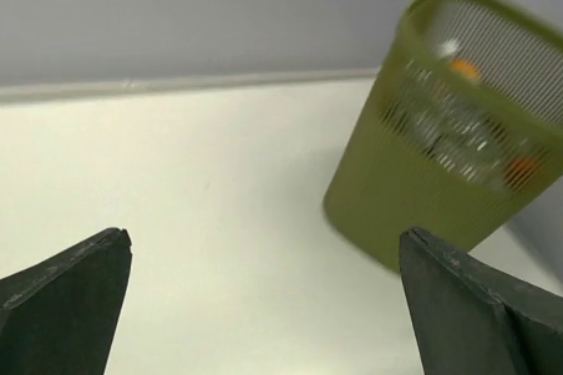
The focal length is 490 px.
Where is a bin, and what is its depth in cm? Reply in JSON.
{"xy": [488, 102], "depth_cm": 44.2}
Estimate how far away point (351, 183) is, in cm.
62.2
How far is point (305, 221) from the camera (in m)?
0.653
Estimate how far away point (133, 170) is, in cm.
62.2
